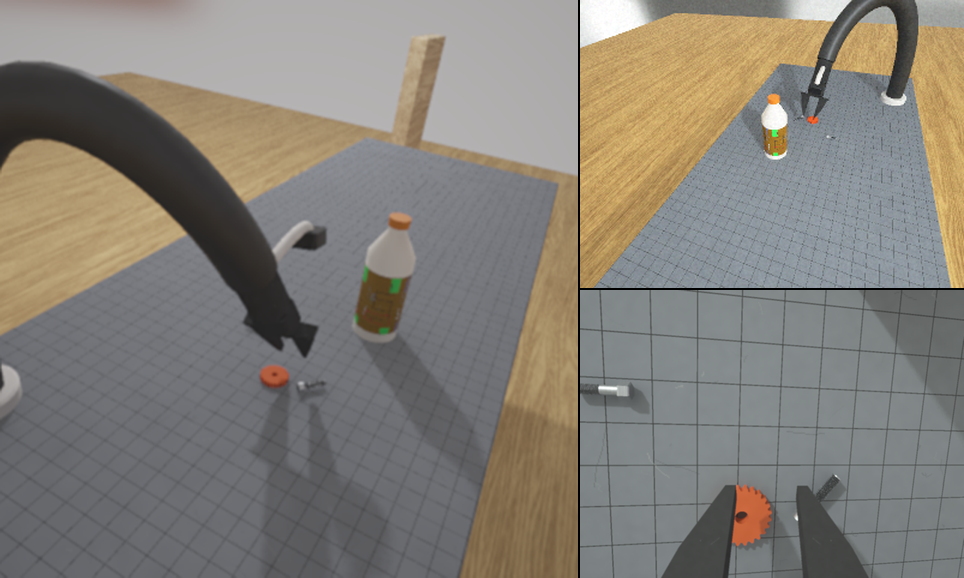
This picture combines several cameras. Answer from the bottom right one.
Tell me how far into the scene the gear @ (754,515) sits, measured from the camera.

Approximately 16 centimetres.

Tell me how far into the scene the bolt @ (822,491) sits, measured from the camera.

Approximately 17 centimetres.

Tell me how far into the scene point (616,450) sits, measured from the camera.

Approximately 15 centimetres.

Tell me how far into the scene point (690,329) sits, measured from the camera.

Approximately 15 centimetres.

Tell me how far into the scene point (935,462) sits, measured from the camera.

Approximately 19 centimetres.

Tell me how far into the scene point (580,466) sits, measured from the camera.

Approximately 15 centimetres.

